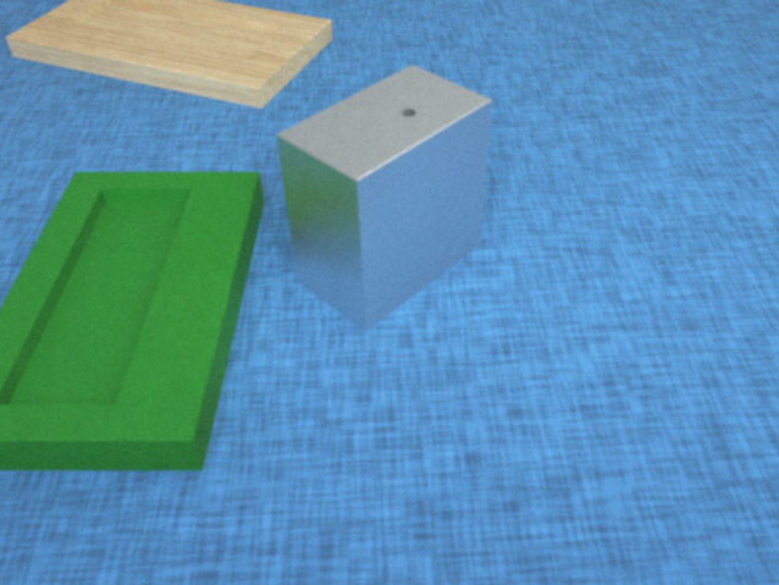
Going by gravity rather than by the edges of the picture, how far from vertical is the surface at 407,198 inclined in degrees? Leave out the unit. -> 0
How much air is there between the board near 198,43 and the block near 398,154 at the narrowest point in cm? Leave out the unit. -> 12.4
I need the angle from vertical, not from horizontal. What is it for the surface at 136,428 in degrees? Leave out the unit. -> 90
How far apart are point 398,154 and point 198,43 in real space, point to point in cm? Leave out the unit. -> 26.5
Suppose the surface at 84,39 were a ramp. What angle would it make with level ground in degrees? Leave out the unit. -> 0
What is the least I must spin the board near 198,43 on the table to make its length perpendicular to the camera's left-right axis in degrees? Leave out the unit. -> 67
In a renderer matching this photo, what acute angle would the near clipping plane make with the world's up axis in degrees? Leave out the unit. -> 44
